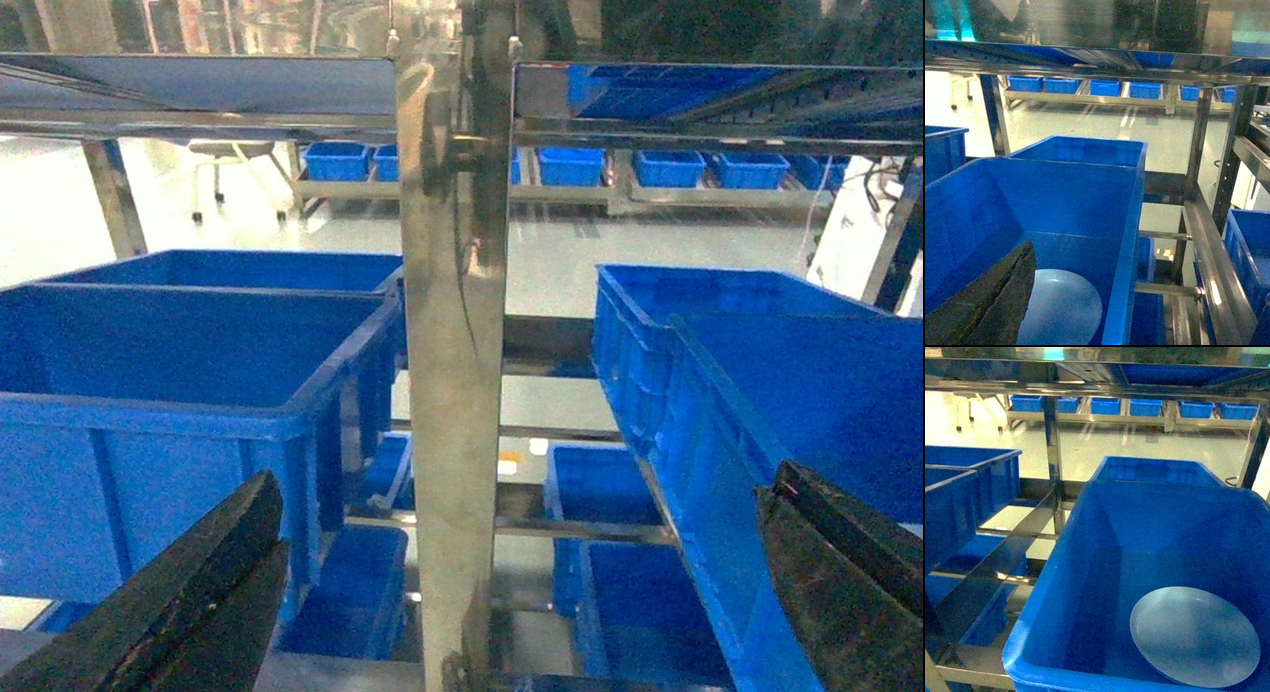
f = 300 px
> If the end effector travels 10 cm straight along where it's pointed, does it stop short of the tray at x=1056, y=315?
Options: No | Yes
Yes
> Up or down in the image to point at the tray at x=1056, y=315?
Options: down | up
down
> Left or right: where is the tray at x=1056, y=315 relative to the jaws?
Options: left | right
left
